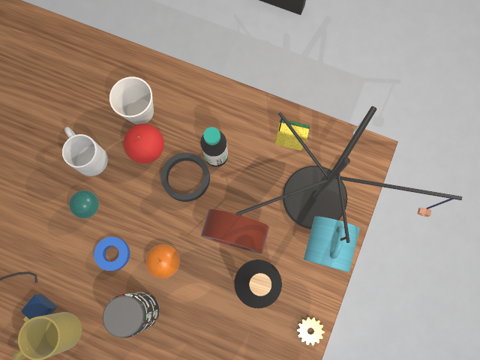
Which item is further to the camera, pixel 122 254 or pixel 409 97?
pixel 409 97

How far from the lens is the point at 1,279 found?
92.5 cm

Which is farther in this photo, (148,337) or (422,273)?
(422,273)

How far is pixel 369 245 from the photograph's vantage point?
1827mm

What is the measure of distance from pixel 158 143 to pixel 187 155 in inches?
2.61

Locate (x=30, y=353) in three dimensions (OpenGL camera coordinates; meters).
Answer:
(-0.363, -0.301, -0.807)

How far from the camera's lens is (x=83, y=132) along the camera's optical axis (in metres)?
0.991

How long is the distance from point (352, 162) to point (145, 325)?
0.519 metres

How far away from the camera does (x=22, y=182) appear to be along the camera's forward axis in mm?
969

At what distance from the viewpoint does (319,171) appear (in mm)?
954

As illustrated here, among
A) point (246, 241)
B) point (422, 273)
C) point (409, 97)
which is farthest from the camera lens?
point (409, 97)

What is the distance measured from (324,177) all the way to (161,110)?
14.67 inches

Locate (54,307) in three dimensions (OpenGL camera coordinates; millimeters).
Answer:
(-358, -245, -899)

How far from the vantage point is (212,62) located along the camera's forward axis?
6.544 ft

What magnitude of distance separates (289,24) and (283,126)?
52.31 inches

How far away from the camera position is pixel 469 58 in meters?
1.988

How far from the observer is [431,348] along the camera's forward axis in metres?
1.745

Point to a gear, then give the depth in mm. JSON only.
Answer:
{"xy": [313, 334], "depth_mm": 886}
